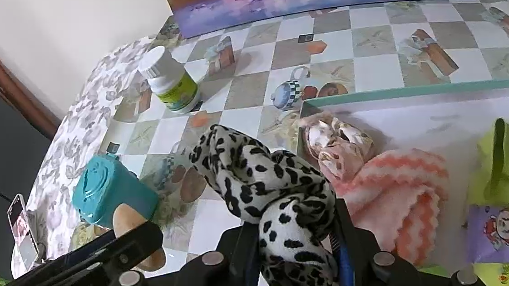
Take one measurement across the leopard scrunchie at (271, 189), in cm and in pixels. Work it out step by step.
Real size ≈ 3.2 cm
Edge pixels: (251, 224), (325, 177)
Size in pixels = √((325 − 251)² + (224 − 177)²) = 88 px
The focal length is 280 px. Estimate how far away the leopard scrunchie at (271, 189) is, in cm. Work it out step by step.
Depth = focal length × real size / size in pixels = 280 × 3.2 / 88 = 10.2 cm
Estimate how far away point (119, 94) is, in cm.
52.0
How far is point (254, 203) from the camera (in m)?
0.10
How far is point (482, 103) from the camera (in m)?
0.27
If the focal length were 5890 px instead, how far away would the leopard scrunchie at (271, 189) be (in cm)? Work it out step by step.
Depth = focal length × real size / size in pixels = 5890 × 3.2 / 88 = 214.2 cm
